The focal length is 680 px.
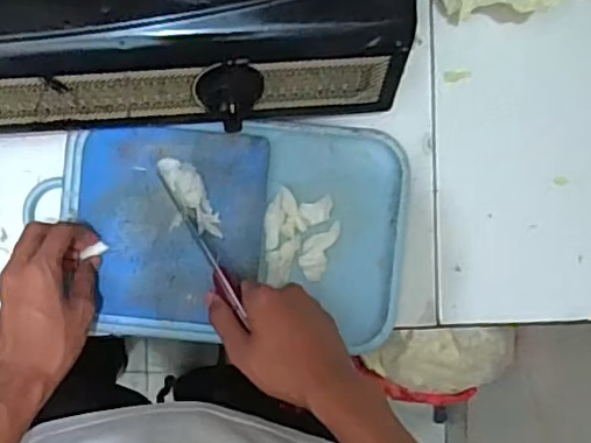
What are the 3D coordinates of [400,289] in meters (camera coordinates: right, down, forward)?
(0.093, 0.064, 0.642)

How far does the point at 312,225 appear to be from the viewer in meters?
0.63

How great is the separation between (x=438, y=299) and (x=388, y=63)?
0.731 ft

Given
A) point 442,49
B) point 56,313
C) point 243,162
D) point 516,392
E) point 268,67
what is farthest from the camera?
point 516,392

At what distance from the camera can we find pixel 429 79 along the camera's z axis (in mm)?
668

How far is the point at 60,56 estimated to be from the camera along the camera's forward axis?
515 mm

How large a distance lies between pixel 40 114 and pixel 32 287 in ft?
0.49

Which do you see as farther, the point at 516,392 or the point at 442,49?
the point at 516,392

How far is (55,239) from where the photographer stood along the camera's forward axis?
0.52 m

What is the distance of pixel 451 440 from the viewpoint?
1.44 meters

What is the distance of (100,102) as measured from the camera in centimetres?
55.0

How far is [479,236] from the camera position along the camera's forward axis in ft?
2.19

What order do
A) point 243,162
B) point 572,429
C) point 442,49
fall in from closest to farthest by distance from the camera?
point 243,162 < point 442,49 < point 572,429

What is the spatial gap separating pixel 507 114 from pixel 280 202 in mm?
231

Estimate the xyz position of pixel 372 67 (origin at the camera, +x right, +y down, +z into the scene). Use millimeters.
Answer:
(57, -121, 568)

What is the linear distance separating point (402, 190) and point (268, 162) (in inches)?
4.82

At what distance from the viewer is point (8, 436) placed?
433mm

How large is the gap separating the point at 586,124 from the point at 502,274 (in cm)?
15.9

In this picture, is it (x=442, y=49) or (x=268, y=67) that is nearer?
(x=268, y=67)

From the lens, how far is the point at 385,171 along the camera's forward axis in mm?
637

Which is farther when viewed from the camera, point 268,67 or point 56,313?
point 268,67

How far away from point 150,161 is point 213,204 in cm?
6.8

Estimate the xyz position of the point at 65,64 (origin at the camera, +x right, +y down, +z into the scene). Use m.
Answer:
(-0.179, -0.121, 0.519)
